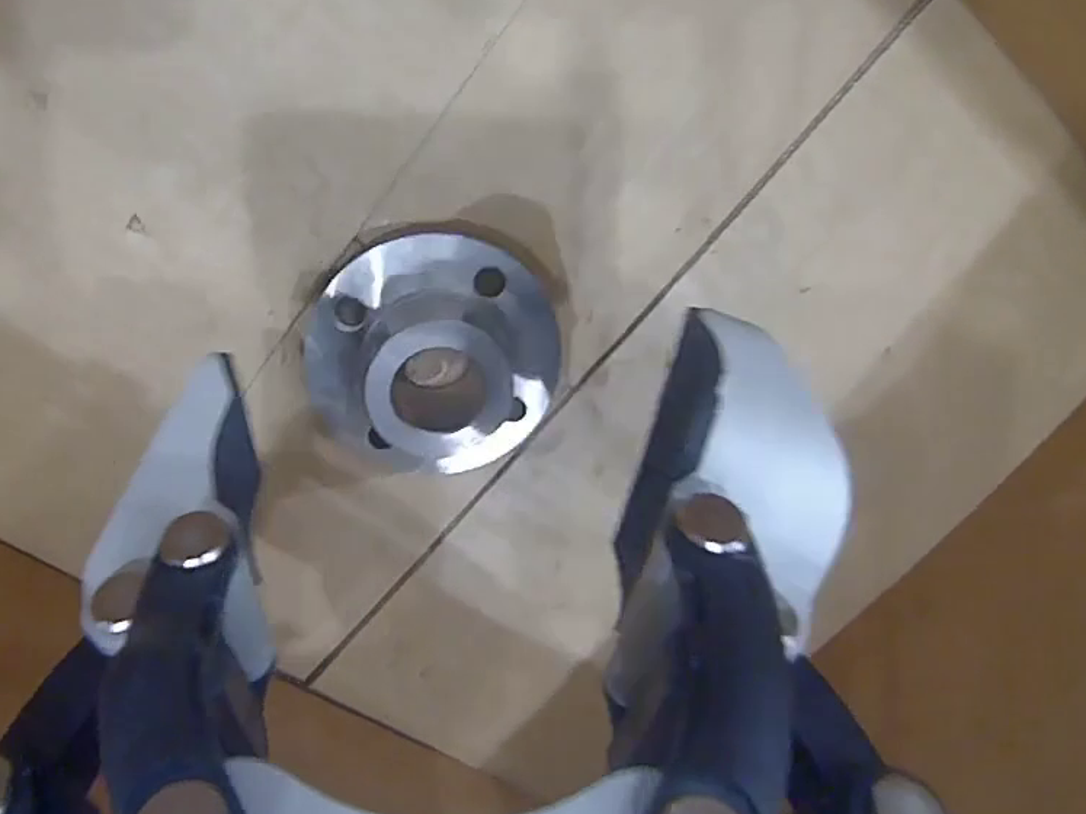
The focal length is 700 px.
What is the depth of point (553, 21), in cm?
13.2
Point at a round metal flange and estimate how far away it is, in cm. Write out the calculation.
Pixel: (431, 340)
Opposite edges: (304, 351), (561, 351)
Size in pixels = 561 - 304 = 257 px
Real size ≈ 5.5 cm
Distance from the camera = focal length * real size / size in pixels = 700 * 5.5 / 257 = 15.0 cm
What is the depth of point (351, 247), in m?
0.144
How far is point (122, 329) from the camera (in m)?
0.147
